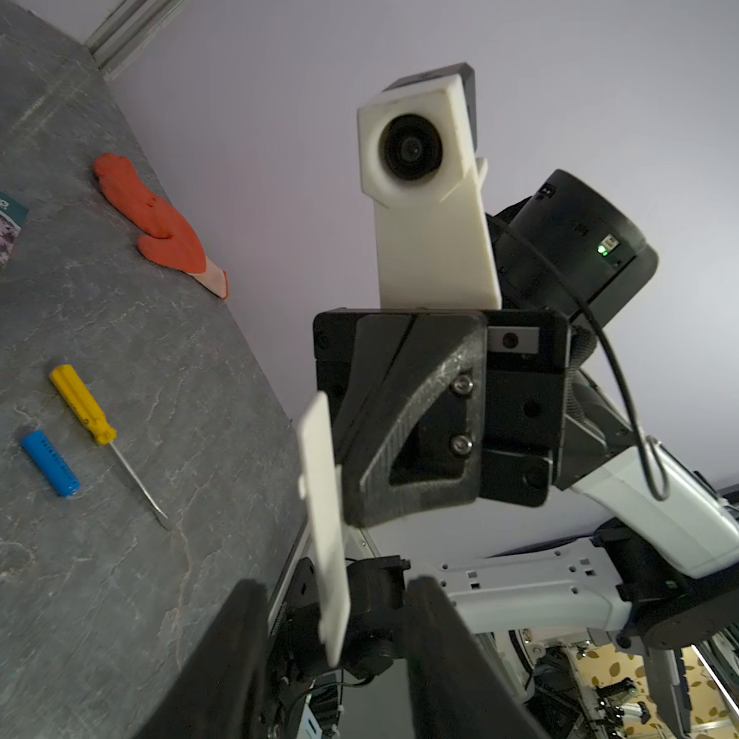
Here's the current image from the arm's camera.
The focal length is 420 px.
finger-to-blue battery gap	278 mm.
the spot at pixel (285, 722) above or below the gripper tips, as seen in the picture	Below.
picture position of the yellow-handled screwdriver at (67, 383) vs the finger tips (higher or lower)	Higher.
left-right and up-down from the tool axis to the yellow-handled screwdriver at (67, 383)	Left 207 mm; down 73 mm.
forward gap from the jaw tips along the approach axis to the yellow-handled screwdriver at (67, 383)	224 mm.
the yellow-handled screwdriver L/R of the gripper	Left.
